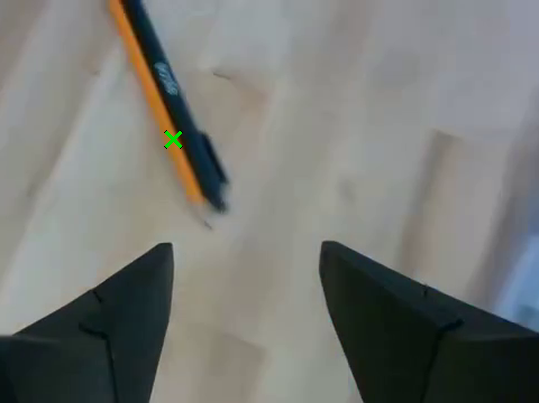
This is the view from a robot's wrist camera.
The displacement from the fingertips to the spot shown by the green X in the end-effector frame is 3.5 centimeters to the left, 2.1 centimeters up and 8.7 centimeters forward.
